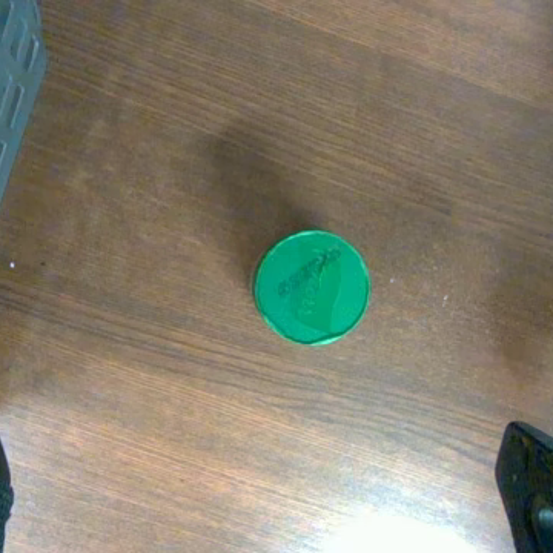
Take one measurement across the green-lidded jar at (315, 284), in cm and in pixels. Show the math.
Physical size ≈ 6.5 cm
Endpoints: (272, 327), (353, 247)
Apparent size = √((353 - 272)² + (327 - 247)²) = 114 px
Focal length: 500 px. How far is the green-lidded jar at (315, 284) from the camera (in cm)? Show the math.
Distance = focal length × physical size / apparent size = 500 × 6.5 / 114 = 28.5 cm
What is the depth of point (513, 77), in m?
0.37
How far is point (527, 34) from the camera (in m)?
0.37
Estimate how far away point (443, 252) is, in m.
0.37
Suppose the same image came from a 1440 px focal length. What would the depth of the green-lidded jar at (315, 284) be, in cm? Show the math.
Distance = focal length × physical size / apparent size = 1440 × 6.5 / 114 = 82.1 cm
